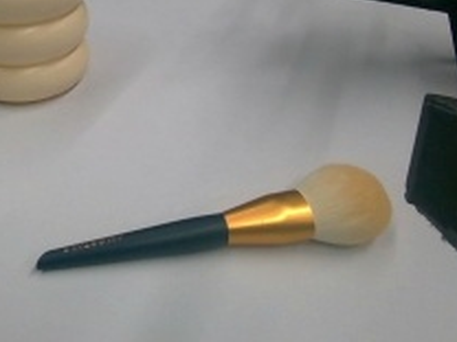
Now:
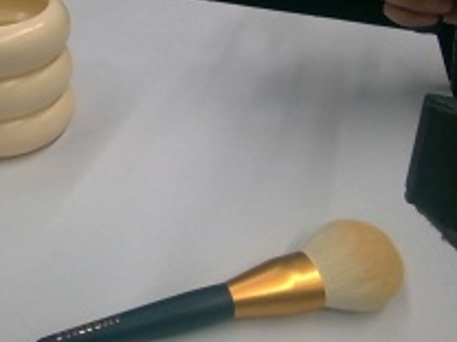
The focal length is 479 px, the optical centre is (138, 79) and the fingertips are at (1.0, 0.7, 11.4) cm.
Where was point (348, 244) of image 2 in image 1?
[339, 182]
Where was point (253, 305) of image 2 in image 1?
[247, 233]
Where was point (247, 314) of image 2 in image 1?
[240, 241]
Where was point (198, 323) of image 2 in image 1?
[194, 247]
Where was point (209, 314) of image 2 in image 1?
[205, 239]
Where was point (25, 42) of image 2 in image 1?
out of view
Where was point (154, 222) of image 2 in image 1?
[159, 164]
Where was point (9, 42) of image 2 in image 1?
out of view
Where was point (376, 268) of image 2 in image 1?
[364, 204]
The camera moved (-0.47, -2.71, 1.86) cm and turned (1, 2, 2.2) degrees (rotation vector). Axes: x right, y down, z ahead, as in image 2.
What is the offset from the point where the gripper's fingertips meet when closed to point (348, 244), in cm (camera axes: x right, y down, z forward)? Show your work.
Same point in image 1: (339, 182)
Lens distortion: small
With the camera's turn undone = (339, 182) rotated by (-1, -2, -2.2) degrees = (324, 182)
Shift in y = 182 - 244 = -62 px
Pixels from centre = 182 - 79 = 103 px
Depth = (focal length * move down - pixels from centre * move ahead) / shift = (479 * (-2.71) - 103 * 1.86) / (-62) = (-1298.09 - 191.58) / (-62) = -1489.67 / (-62) = 24.0 cm
Right of the camera: about 10.6 cm
Down from the camera: about 8.4 cm
Offset = (right, down, depth) - fingertips = (10.6, 8.4, 24.0) - (1.0, 0.7, 11.4) = (9.6, 7.7, 12.6) cm
Would the fingertips close on that exact spot? no
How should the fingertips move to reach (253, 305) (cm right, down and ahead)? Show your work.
Same point in image 1: (247, 233)
Lens distortion: small
With the camera's turn undone = (247, 233) rotated by (-1, -2, -2.2) degrees = (236, 237)
Shift in y = 237 - 305 = -68 px
Pixels from centre = 237 - 79 = 158 px
Depth = (focal length * move down - pixels from centre * move ahead) / shift = (479 * (-2.71) - 158 * 1.86) / (-68) = (-1298.09 - 293.88) / (-68) = -1591.97 / (-68) = 23.4 cm
Right of the camera: about 5.7 cm
Down from the camera: about 11.2 cm
Offset = (right, down, depth) - fingertips = (5.7, 11.2, 23.4) - (1.0, 0.7, 11.4) = (4.7, 10.5, 12.0) cm
Would the fingertips close on that exact spot? no
